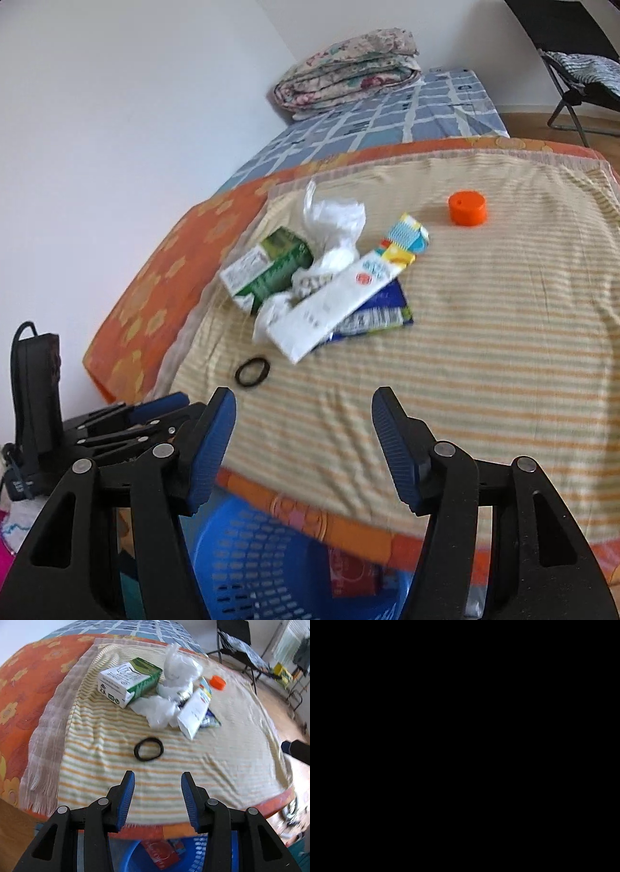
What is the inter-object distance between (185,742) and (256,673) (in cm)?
190.8

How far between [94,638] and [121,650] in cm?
21.0

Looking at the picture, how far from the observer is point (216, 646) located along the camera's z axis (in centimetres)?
141.3

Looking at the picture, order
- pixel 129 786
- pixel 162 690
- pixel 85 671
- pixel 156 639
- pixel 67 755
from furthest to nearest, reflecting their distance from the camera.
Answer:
pixel 156 639 > pixel 85 671 > pixel 162 690 > pixel 67 755 > pixel 129 786

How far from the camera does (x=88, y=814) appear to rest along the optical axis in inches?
2.55

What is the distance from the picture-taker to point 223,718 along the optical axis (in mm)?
279

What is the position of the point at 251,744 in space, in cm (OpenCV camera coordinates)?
(21.9, 0.0, 26.7)

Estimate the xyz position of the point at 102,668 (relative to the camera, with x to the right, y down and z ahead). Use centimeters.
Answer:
(-11.5, -16.8, 25.9)

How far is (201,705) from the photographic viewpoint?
23.2cm

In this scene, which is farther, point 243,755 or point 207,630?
point 207,630

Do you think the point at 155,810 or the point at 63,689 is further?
the point at 63,689

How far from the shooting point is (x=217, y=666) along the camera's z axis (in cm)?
44.3

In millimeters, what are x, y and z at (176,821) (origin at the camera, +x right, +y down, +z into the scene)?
(27, 97, 161)

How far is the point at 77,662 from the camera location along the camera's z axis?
0.890ft

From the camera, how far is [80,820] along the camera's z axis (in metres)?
0.07

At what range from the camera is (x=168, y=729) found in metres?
0.22

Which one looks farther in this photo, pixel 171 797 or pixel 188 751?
pixel 188 751

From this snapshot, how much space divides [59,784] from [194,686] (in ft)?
1.08

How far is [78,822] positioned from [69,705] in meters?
0.20

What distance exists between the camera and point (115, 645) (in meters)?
0.34

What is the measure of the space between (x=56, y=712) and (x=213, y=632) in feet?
6.48

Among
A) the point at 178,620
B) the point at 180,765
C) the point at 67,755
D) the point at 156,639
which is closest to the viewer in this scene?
the point at 67,755

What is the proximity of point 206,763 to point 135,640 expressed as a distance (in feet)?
1.72
